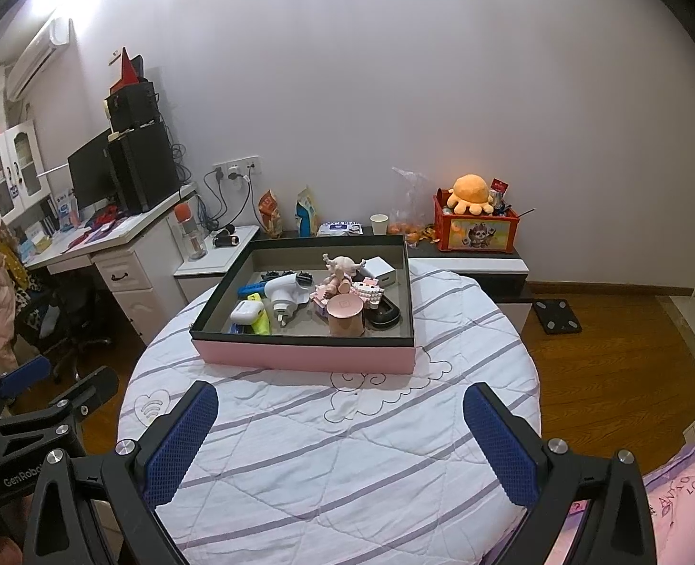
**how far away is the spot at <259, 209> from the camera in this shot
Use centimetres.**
119.4 centimetres

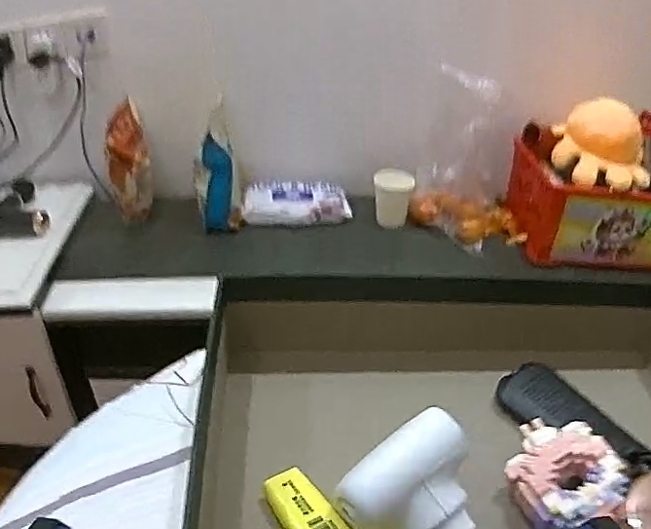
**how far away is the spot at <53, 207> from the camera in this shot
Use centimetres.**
107.6 centimetres

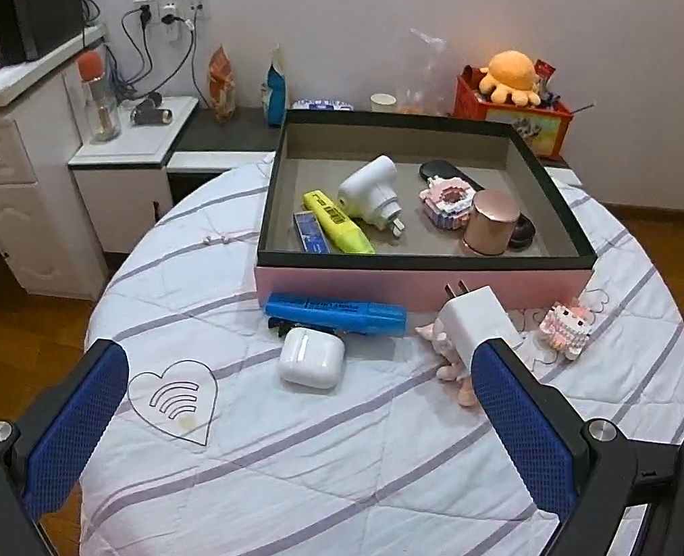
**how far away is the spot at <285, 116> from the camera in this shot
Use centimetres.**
44.3 centimetres

